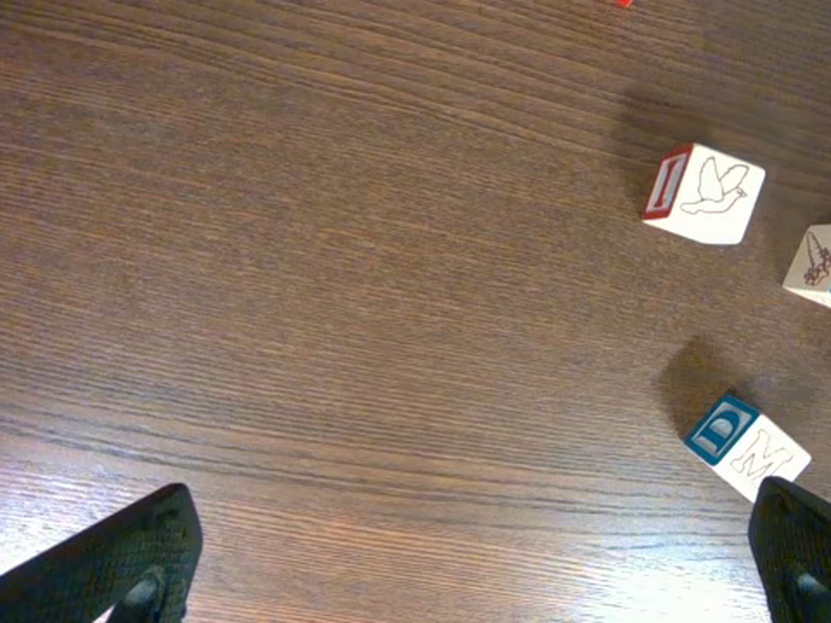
[INFO] fingertip-to-bird drawing at [717, 187] distance: 16.6cm
